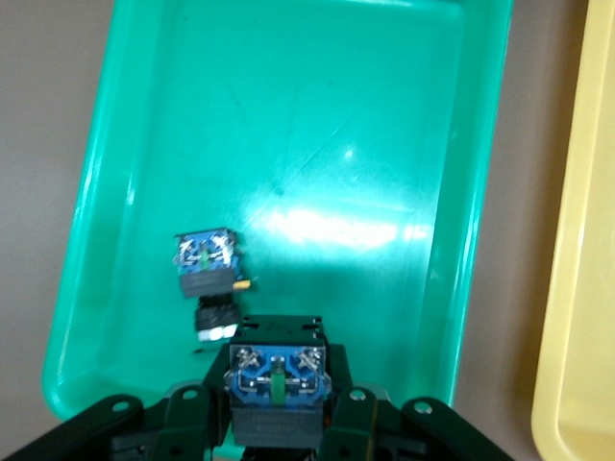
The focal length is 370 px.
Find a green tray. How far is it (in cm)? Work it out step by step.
Location: (321, 129)
Edge pixels: (76, 209), (480, 209)
Span in the image = 480 − 76 = 404 px
Real span ≈ 25.3 cm
Distance = focal length × real span ÷ span in the image = 370 × 25.3 ÷ 404 = 23.2 cm
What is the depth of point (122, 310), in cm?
25.6
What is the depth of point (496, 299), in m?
0.240
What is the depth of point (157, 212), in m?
0.259
